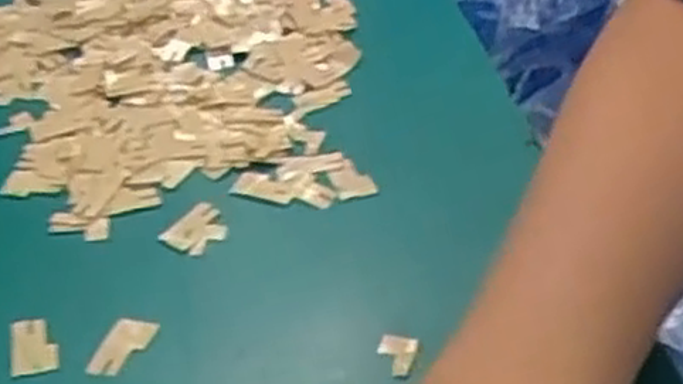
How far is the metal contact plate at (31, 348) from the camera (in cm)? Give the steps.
Opposite edges: (34, 319), (34, 375)
Physical size ≈ 2.1 cm
Apparent size = 375 − 319 = 56 px
Focal length ≈ 1060 px
Distance = focal length × physical size / apparent size = 1060 × 2.1 / 56 = 39.8 cm
